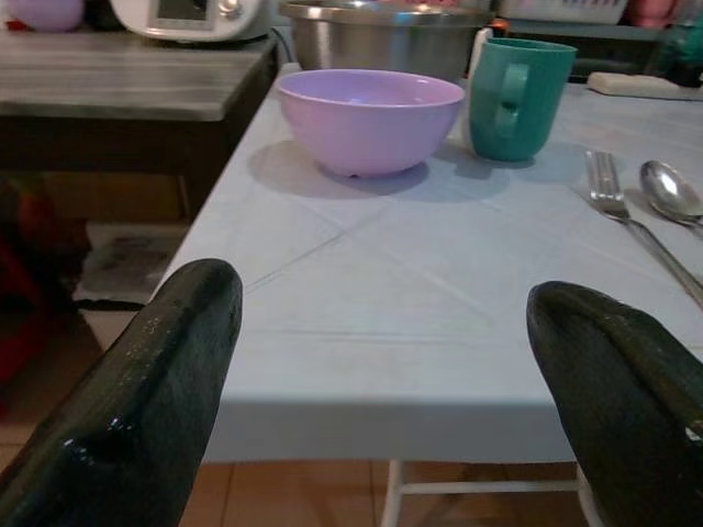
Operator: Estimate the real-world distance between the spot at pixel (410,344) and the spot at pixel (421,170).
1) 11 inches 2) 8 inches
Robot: 2)
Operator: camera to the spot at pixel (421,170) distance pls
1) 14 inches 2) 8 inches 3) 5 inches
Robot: 1)
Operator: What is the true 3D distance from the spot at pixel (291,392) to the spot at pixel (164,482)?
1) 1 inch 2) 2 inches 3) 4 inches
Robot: 3)
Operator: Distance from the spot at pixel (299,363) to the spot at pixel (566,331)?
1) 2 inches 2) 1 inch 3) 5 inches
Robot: 3)
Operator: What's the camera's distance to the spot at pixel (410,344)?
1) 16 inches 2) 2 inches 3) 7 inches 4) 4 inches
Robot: 3)
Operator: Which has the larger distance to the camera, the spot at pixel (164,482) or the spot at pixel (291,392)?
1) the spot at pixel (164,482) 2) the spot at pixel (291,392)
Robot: 2)
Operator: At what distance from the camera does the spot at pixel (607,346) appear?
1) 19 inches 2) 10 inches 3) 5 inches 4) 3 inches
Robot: 4)
